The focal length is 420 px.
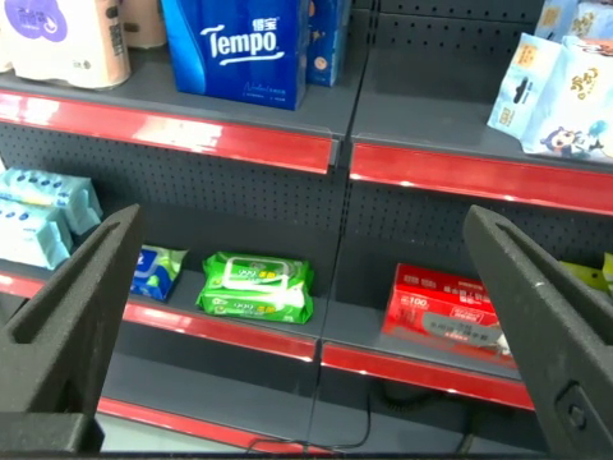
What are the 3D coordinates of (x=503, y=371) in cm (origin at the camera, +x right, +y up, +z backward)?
(32.2, -23.2, -70.6)

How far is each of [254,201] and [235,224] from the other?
0.212 feet

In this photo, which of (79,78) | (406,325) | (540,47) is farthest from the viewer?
(406,325)

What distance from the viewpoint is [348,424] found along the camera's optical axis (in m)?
0.962

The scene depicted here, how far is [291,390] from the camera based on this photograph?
999 millimetres

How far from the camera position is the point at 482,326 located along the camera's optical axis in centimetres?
67.7

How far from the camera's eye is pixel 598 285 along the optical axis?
32.56 inches

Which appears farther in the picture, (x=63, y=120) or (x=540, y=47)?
(x=63, y=120)

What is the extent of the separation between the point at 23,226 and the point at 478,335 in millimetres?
814

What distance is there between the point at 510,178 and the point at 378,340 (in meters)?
0.374

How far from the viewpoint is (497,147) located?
463 millimetres

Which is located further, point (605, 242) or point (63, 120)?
point (605, 242)

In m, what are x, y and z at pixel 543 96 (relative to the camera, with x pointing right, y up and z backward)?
(0.235, 0.133, -0.436)

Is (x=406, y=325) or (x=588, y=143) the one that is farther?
(x=406, y=325)

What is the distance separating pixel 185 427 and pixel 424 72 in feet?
2.831

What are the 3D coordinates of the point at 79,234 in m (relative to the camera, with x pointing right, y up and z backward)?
(-0.474, -0.009, -0.838)

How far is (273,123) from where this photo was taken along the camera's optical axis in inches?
18.42

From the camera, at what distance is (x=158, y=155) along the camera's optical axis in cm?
86.0

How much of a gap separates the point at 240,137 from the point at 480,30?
40.5cm

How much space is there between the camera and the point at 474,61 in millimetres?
640

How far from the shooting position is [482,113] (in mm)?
523

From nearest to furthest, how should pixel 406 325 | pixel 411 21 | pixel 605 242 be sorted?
pixel 411 21 → pixel 406 325 → pixel 605 242

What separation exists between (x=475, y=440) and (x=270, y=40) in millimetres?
953
